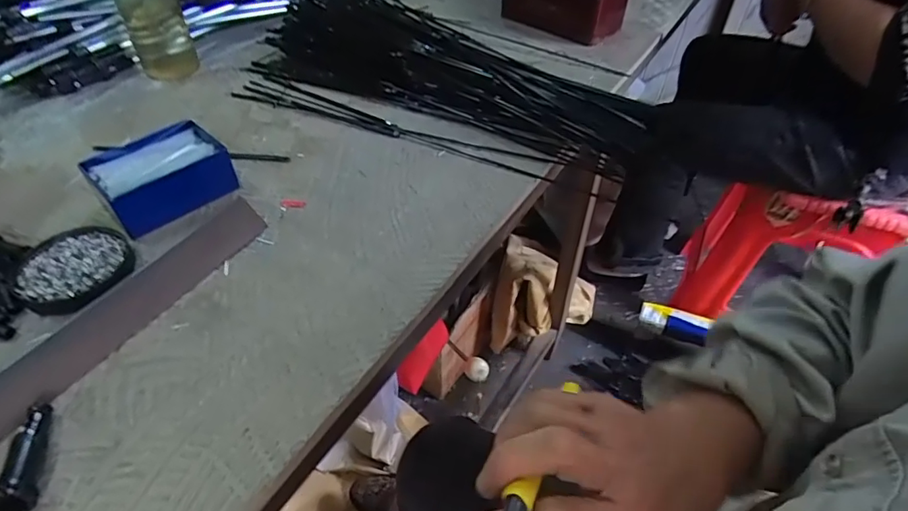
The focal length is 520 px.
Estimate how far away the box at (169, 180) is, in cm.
49.6
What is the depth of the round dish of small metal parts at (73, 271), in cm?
43.1
